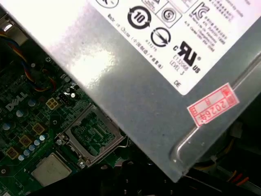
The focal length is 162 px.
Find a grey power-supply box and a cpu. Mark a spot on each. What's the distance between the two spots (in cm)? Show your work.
Grey power-supply box: pixel (155, 81), depth ≈ 4.6 cm
Cpu: pixel (51, 168), depth ≈ 17.2 cm
Gap across the image ≈ 12.1 cm
Depth gap = 17.2 - 4.6 = 12.6 cm
Straight-line distance = √(gap across the image² + depth gap²) = √(12.1² + 12.6²) = 17.5 cm
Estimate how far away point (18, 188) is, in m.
0.17
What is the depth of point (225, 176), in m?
0.18
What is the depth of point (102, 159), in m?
0.18
